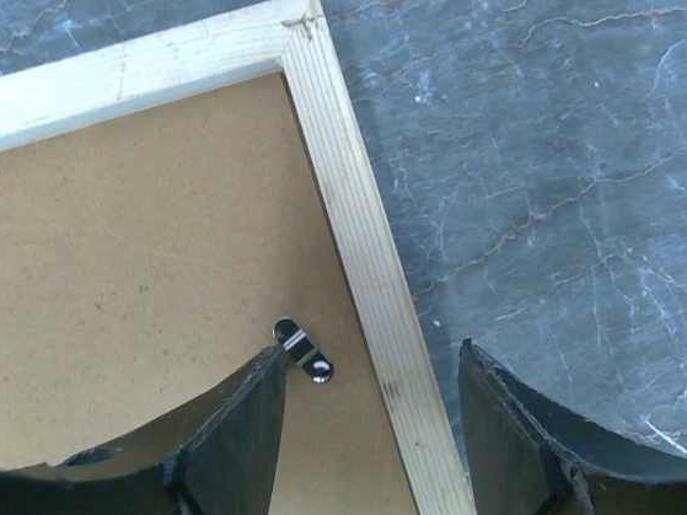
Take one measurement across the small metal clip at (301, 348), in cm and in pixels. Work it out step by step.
Real size ≈ 2.4 cm
Edge pixels: (277, 320), (328, 380)
Size in pixels = √((328 - 277)² + (380 - 320)²) = 79 px
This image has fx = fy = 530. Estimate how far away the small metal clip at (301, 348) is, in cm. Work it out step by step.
Distance = focal length × real size / size in pixels = 530 × 2.4 / 79 = 16.1 cm
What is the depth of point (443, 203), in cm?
16.7
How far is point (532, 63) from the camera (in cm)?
16.7
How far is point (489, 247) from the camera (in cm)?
16.8
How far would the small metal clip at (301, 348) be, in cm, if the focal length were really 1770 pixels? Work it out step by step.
Distance = focal length × real size / size in pixels = 1770 × 2.4 / 79 = 53.8 cm
